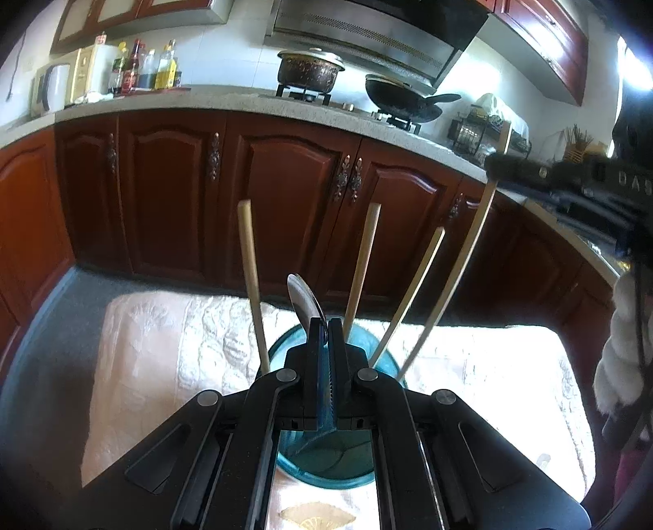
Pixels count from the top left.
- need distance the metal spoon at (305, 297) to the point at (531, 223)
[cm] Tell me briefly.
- Roughly 111.5 cm.
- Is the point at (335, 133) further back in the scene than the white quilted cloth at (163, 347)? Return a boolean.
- True
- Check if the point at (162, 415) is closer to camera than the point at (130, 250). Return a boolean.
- True
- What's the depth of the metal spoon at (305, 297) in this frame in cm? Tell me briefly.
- It's roughly 12.9 cm from the lens.
